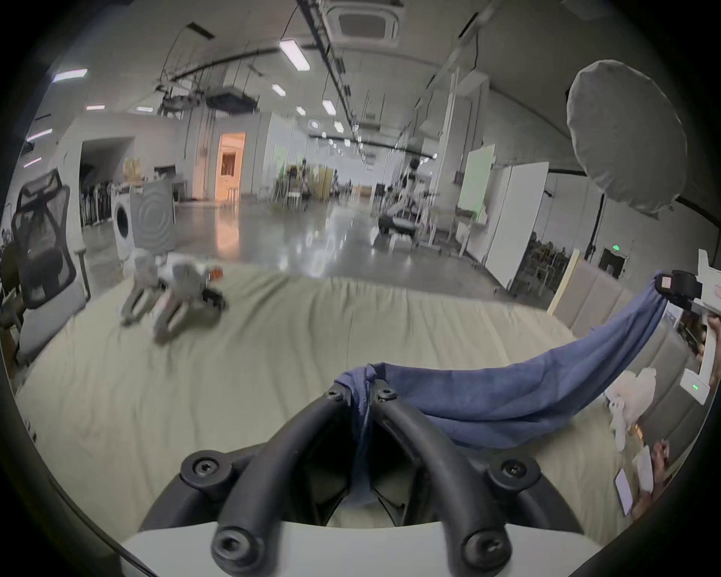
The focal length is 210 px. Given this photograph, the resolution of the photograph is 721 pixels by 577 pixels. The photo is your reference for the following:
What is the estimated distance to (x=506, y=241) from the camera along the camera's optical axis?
2515 mm

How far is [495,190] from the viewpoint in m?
2.942

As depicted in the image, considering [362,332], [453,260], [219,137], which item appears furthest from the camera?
[219,137]

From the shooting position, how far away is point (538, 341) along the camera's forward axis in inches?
24.04

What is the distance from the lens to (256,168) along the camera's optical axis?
541.2 cm

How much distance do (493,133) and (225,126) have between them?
853.2 cm

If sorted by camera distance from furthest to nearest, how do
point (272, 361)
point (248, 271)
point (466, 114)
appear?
point (466, 114) > point (248, 271) > point (272, 361)

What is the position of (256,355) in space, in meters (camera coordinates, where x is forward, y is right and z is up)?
(0.399, -0.219, -0.140)

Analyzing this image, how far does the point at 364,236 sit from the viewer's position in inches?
145.64

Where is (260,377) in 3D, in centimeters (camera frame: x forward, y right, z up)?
(35.3, -19.0, -16.8)

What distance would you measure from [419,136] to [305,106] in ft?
12.892

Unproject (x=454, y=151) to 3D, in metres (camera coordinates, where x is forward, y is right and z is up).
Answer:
(4.511, 2.459, 3.633)

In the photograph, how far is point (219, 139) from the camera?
4.752 m

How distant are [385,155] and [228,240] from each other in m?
5.717

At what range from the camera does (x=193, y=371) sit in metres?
0.313

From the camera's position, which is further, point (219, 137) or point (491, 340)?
point (219, 137)

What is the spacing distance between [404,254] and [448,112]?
4.875 meters

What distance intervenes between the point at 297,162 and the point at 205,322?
7418 mm

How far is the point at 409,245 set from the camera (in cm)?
321.7

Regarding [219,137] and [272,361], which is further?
[219,137]

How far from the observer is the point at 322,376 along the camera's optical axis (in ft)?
1.280

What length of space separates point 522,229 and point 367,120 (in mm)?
6426

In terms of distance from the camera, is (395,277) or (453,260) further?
(453,260)
